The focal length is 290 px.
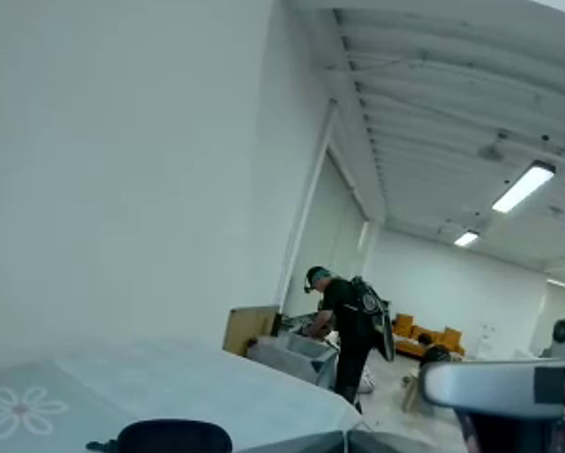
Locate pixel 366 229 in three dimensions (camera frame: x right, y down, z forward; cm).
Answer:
(131.3, 1.8, 446.4)

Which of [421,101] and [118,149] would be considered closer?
[118,149]

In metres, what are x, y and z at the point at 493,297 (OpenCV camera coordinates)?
(3.113, 0.952, 3.440)

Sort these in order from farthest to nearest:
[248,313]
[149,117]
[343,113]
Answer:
[343,113], [248,313], [149,117]

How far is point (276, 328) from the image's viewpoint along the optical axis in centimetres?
197.3

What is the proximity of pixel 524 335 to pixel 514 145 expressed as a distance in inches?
119.65

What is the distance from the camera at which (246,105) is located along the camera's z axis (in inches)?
55.26

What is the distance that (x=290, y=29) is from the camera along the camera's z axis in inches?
61.20

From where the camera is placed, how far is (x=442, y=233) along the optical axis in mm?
3854

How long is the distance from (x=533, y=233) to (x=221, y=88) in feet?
13.832

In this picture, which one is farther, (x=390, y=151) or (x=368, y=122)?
(x=390, y=151)

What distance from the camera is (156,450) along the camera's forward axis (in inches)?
12.92

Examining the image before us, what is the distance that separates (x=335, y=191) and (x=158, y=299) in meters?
2.642

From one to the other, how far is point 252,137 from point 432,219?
3.484m

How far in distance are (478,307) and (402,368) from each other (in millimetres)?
1565

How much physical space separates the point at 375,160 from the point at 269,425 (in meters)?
3.429

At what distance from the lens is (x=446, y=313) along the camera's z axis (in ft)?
12.005

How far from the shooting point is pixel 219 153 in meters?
1.314

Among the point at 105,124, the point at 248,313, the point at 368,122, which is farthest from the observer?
the point at 368,122

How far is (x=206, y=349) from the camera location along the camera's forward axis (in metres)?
0.832

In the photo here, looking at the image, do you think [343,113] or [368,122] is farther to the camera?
[368,122]

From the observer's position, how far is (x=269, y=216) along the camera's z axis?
5.983 ft

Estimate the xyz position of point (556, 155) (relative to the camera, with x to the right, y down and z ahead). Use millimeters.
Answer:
(2003, -675, 1613)
